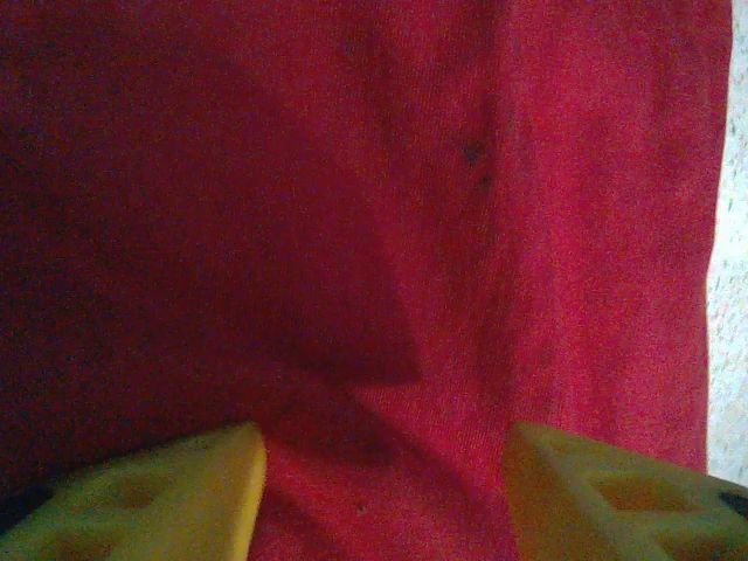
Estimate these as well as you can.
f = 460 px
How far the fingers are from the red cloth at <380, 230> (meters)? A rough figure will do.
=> It's 0.04 m.
